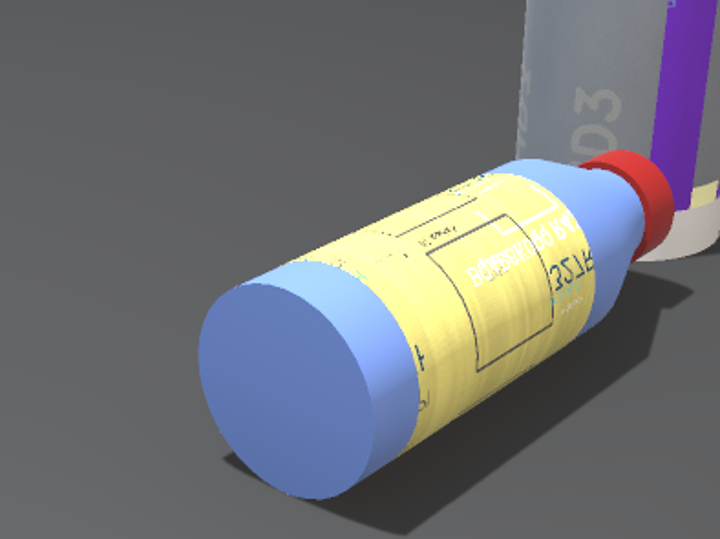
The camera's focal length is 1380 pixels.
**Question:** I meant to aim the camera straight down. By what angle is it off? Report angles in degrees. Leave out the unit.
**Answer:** 67

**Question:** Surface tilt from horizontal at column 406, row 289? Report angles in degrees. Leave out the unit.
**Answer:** 36

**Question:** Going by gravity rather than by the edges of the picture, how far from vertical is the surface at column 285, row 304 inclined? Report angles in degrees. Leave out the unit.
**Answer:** 0

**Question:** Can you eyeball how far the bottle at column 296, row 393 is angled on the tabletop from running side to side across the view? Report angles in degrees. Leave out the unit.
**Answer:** 52

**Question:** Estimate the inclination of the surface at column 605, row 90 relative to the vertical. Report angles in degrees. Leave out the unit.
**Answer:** 0

